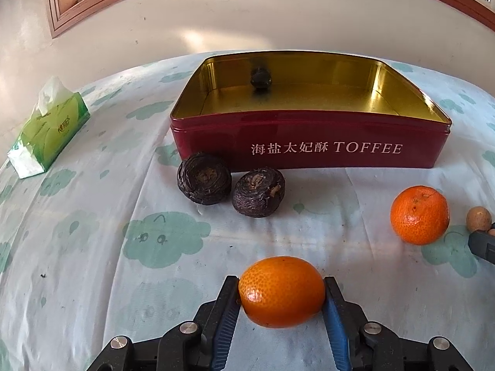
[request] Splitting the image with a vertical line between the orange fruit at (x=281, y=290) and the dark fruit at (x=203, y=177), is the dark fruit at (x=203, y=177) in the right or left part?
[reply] Left.
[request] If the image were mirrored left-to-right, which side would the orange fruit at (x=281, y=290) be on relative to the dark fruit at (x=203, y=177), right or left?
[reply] Left.
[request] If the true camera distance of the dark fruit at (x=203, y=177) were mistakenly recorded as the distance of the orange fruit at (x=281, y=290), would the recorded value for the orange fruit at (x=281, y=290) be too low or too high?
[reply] Too high.
